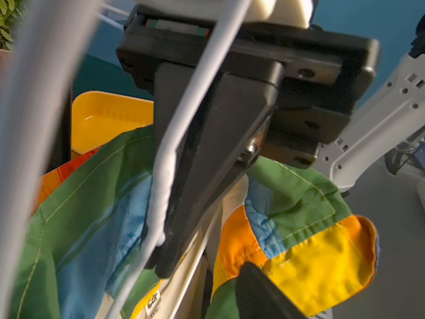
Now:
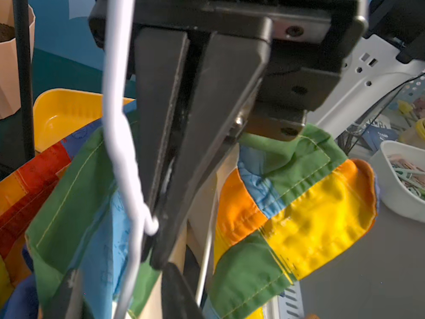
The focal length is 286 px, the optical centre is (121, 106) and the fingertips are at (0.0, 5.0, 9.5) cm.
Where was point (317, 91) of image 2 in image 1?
[328, 128]
